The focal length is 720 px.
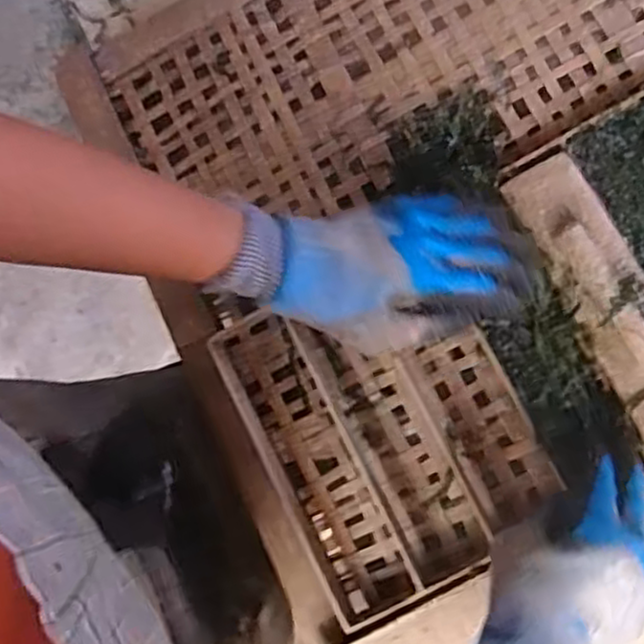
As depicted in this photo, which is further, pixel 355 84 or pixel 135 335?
pixel 135 335

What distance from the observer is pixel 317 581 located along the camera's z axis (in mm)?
540

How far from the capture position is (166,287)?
1.868 feet

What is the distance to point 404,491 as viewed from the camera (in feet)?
1.774

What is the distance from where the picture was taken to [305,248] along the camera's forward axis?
42.7cm

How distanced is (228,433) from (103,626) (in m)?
0.350

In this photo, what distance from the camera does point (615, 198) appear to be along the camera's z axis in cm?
47.6

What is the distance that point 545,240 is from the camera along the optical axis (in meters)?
0.476

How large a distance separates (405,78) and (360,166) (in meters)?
0.078

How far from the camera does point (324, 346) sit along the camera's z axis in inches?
21.87

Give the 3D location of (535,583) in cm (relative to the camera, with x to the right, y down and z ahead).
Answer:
(11.6, 13.7, 38.7)

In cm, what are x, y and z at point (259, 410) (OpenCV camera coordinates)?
(-4.4, 6.4, 57.2)

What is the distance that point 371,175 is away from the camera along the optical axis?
540 mm

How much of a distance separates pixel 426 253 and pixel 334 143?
16.5 cm

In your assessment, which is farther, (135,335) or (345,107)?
(135,335)

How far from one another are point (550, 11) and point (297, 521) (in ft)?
1.404

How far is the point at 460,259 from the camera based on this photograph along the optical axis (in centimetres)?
43.7

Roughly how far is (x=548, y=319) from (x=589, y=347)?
0.035m

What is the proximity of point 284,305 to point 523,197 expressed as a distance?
0.612 ft

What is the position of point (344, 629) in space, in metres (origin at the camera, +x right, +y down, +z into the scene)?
(0.020, 0.210, 0.526)
